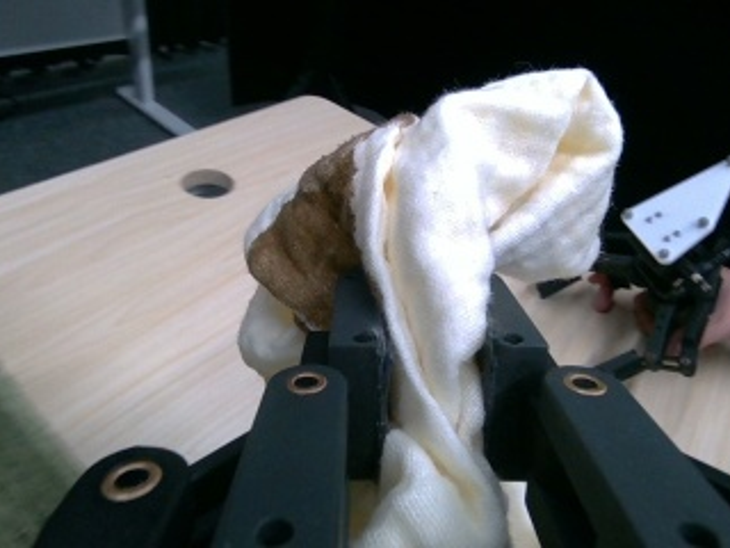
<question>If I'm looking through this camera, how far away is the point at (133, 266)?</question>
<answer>38.9 centimeters.</answer>
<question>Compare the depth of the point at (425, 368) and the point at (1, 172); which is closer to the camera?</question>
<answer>The point at (425, 368).</answer>
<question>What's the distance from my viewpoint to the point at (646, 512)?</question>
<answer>5.0 centimeters.</answer>
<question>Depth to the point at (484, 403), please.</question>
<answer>8.1 centimeters.</answer>
